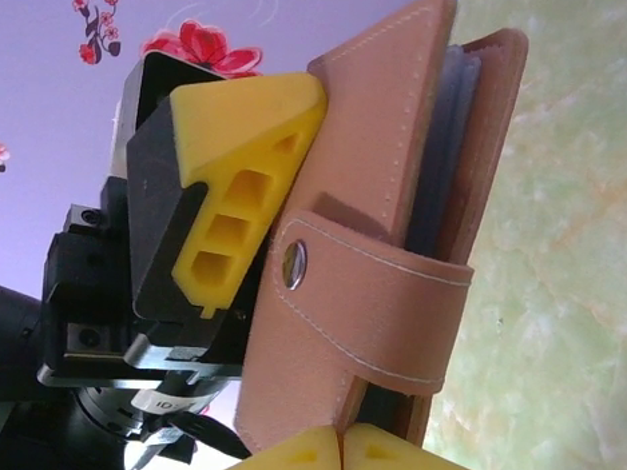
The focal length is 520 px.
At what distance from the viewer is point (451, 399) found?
1.361ft

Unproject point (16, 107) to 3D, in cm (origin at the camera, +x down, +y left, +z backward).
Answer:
(-12.3, 28.6, -51.1)

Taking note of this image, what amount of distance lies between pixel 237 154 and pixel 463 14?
0.45 metres

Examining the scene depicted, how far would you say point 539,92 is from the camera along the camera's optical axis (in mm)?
362

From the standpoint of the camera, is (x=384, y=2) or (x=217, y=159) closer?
(x=217, y=159)

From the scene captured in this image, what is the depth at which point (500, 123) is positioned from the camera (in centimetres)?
8.2

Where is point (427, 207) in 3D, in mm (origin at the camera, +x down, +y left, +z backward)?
(-5, -20, -91)

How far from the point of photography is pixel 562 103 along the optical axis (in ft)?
1.11

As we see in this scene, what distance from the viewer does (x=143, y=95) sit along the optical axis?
0.20m

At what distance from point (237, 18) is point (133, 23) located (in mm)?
102

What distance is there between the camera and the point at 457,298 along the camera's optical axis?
0.262 feet

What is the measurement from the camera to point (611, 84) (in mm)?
299

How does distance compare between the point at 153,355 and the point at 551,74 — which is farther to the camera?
the point at 551,74

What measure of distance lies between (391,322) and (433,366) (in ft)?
0.03

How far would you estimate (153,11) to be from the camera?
51.9cm

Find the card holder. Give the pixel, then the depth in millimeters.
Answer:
[368, 262], 82 millimeters

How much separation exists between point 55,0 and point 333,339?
0.53 metres

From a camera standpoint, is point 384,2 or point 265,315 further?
point 384,2
